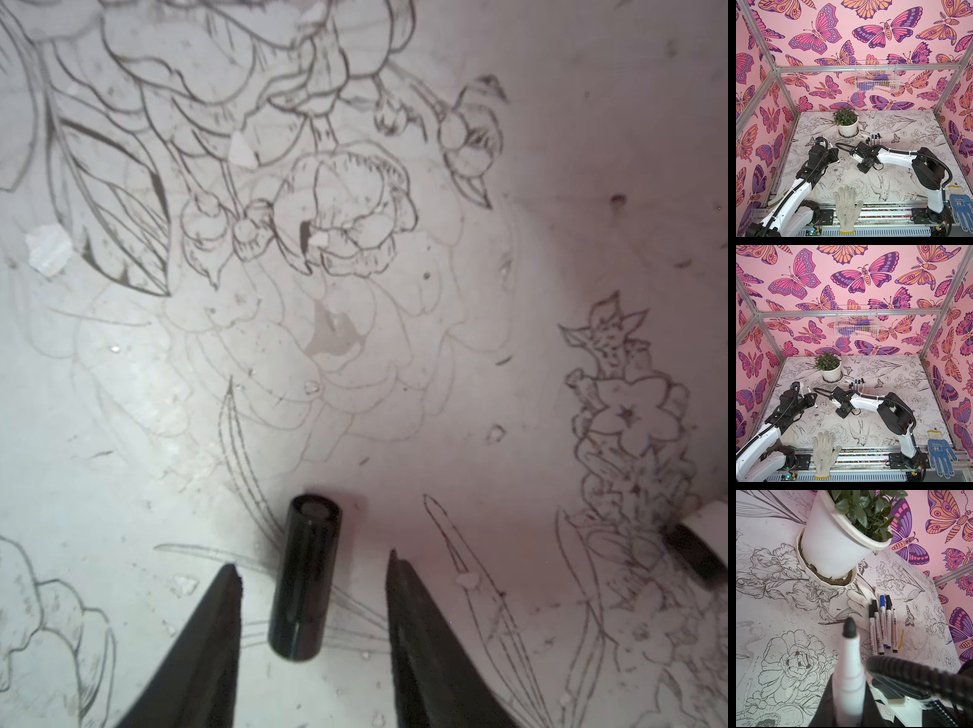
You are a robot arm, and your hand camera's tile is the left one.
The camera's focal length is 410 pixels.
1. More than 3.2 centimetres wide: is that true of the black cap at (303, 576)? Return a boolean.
False
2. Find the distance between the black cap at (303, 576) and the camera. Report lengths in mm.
Somewhere near 97 millimetres.
